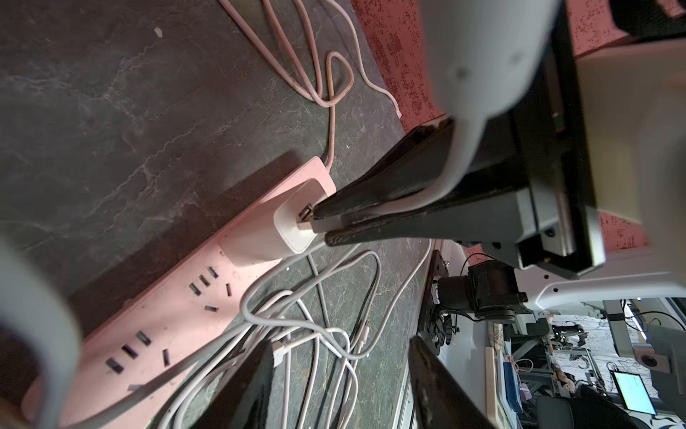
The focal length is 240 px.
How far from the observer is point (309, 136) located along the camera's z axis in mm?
294

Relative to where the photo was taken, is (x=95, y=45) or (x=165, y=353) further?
(x=95, y=45)

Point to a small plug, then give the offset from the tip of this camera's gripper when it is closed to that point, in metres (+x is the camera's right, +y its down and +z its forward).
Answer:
[303, 224], offset (-0.020, -0.045, 0.035)

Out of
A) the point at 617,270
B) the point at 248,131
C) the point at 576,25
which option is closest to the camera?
the point at 248,131

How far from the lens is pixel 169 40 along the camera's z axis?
0.614 feet

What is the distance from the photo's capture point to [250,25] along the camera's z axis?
25.9 cm

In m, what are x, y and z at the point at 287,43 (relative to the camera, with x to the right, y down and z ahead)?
(-0.062, -0.184, 0.279)

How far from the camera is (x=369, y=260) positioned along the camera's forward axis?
33.4cm

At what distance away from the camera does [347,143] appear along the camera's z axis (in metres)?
0.36

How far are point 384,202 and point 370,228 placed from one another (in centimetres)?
1.2

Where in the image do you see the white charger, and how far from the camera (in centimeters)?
[266,238], 12.6 centimeters

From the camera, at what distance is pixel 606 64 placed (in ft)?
0.24

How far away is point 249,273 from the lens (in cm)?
16.5

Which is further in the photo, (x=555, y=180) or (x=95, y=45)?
(x=95, y=45)

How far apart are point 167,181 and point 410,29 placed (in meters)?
0.60

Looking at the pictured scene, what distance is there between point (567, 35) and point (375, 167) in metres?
0.08

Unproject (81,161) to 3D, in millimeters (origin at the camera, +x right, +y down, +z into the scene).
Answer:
(-143, -27, 133)

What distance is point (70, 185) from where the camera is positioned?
0.13 meters
